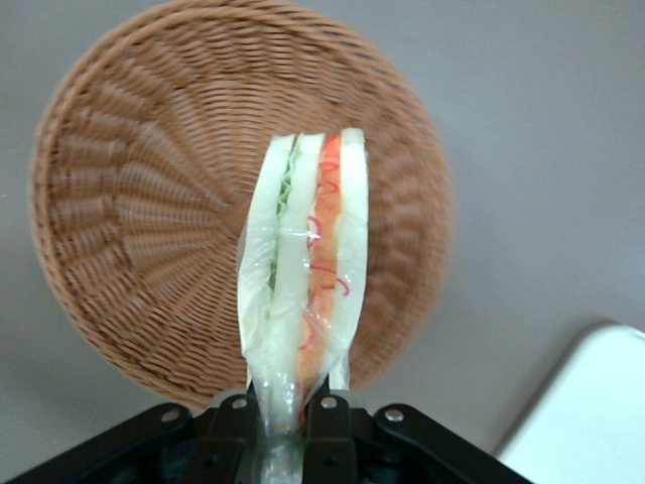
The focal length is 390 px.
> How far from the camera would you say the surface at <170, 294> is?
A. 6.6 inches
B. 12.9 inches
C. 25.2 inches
B. 12.9 inches
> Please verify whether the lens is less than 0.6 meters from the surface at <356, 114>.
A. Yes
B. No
A. Yes
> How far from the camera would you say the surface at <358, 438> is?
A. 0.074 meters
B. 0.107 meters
B. 0.107 meters
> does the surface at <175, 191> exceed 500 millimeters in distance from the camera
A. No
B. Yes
A. No
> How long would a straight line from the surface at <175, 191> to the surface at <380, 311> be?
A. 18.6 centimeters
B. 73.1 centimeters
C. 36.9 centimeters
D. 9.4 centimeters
A. 18.6 centimeters
